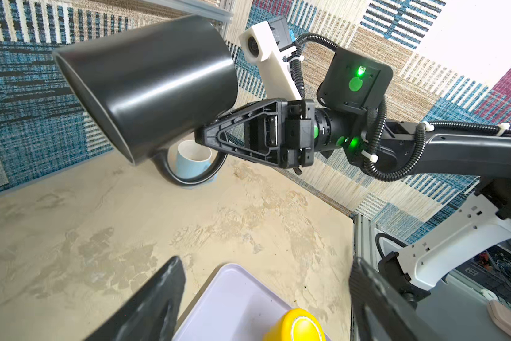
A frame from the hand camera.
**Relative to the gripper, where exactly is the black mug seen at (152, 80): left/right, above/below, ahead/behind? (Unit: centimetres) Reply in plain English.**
Getting the fingertips onto the black mug seen at (152, 80) requires moving 7.0 cm to the left, 6.8 cm up and 6.5 cm forward.

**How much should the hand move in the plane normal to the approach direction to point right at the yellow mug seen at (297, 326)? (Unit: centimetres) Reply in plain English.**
To line the gripper up with the yellow mug seen at (297, 326) in its own frame, it should move 4.1 cm to the right and 27.3 cm down.

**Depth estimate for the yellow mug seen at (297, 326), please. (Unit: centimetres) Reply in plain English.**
From the look of it, the yellow mug seen at (297, 326) is 31.1 cm from the camera.

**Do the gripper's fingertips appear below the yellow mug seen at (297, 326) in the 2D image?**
No.

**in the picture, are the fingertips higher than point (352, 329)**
Yes.

